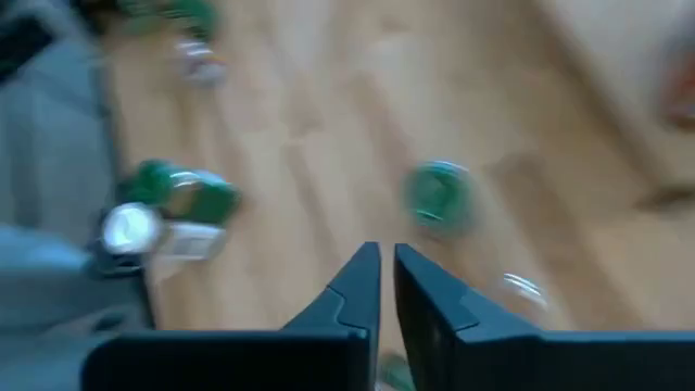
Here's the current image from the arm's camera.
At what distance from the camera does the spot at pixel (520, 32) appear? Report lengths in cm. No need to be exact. 34 centimeters
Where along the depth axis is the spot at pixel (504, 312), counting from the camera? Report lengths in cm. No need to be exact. 6 centimeters
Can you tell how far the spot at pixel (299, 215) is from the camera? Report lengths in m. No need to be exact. 0.38 meters
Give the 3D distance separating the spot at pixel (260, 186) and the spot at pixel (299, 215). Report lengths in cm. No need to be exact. 6 centimeters
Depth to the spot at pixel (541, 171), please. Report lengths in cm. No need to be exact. 31 centimeters
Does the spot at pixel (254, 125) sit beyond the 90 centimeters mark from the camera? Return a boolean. False
